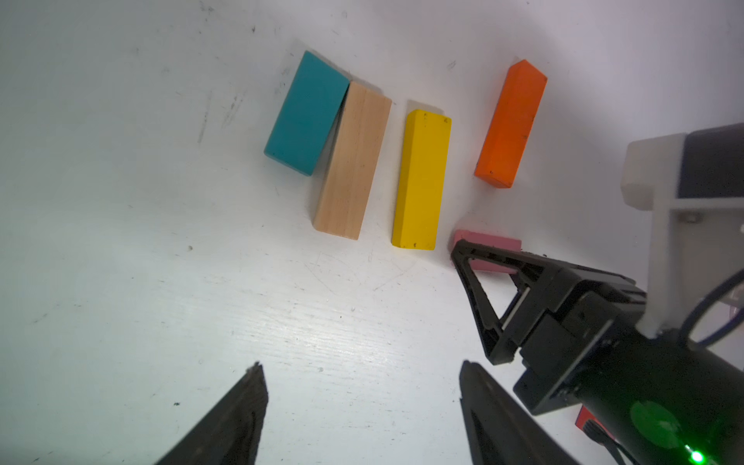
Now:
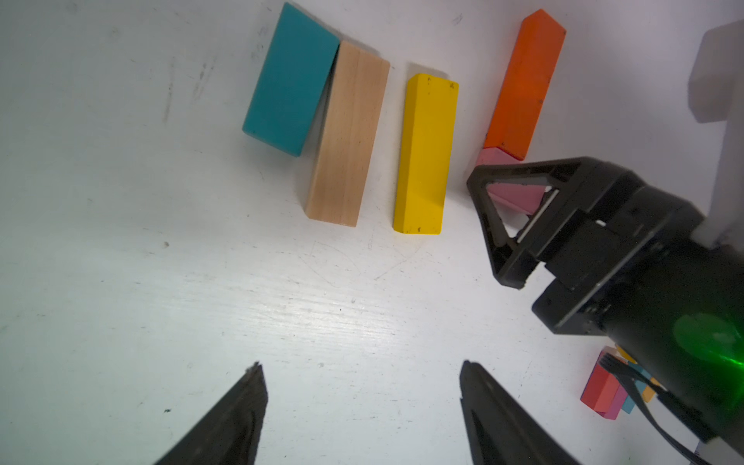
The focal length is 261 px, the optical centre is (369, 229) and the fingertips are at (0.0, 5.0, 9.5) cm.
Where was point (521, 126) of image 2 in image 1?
[508, 157]
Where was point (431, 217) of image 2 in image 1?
[426, 234]
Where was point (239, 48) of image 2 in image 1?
[265, 85]
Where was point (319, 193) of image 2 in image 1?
[327, 209]
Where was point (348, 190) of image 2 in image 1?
[352, 207]
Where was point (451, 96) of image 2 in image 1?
[445, 129]
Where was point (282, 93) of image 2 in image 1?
[299, 123]
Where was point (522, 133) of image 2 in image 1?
[509, 163]
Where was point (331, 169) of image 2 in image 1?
[337, 188]
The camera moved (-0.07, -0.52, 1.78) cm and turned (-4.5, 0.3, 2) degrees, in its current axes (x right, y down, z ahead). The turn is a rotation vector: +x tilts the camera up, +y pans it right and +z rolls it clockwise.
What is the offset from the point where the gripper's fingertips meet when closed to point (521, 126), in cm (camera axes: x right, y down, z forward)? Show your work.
In image 1: (508, 157)
Lens distortion: small
Without the rotation = (508, 157) rotated by (4.5, -0.3, -2) degrees = (507, 130)
Disparity in x = 507 - 521 = -14 px
Pixels from centre = 507 - 369 = 138 px
Depth = (focal length · move right - pixels from centre · move ahead) / disparity = (261 · (-0.07) - 138 · 1.78) / (-14) = (-18.27 - 245.64) / (-14) = -263.91 / (-14) = 18.9 cm
Right of the camera ≈ 11.1 cm
Down from the camera ≈ -7.0 cm
From the fingertips = (right, down, depth) - fingertips = (11.1, -7.0, 18.9) - (0.0, 5.0, 9.5) = (11.1, -12.0, 9.4) cm
Between the fingers? no
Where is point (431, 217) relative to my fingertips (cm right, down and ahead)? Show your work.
In image 1: (426, 234)
Lens distortion: small
Without the rotation = (426, 234) rotated by (4.5, -0.3, -2) degrees = (424, 212)
Disparity in x = 424 - 431 = -7 px, too small to triangulate
Depth ≈ 16.9 cm
Right of the camera = (x - centre x) · depth / focal length = (431 - 369) · 16.9 / 261 = 4.0 cm
Down from the camera = (y - centre y) · depth / focal length = (217 - 229) · 16.9 / 261 = -0.8 cm
From the fingertips = (right, down, depth) - fingertips = (4.0, -0.8, 16.9) - (0.0, 5.0, 9.5) = (4.0, -5.8, 7.4) cm
Between the fingers? no
